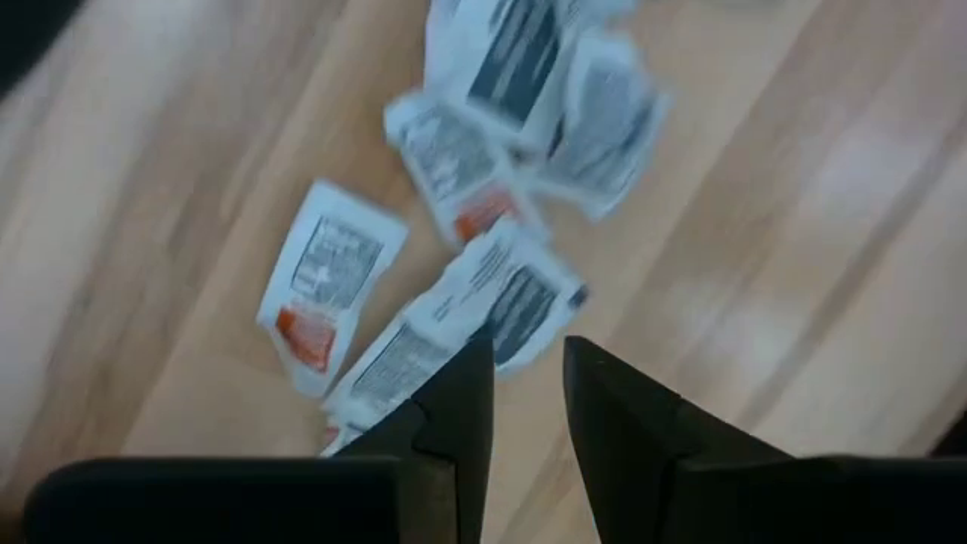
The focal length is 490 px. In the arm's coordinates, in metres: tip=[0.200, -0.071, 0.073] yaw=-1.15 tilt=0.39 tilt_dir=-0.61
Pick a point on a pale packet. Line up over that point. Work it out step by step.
Pale packet: at (499, 295)
Going straight down, the gripper lands at: (458, 308)
Gap right in the image ≈ 0.015 m
Gap up in the image ≈ 0.004 m
Image right, in the arm's axes = (cos(yaw), sin(yaw)) = (cos(-1.15), sin(-1.15)) = (0.408, -0.913)
Image up, in the arm's axes = (-sin(yaw), cos(yaw)) = (0.913, 0.408)
Move = gap right × image right + gap up × image up = 0.015 × (0.408, -0.913) + 0.004 × (0.913, 0.408) = (0.010, -0.012) m
New position = tip + move = (0.200, -0.071) + (0.010, -0.012) = (0.210, -0.083) m
Length of the move = √(0.010² + (-0.012)²) = 0.016 m
Already lined up (within 0.02 m)? 0.016 < 0.02, so yes
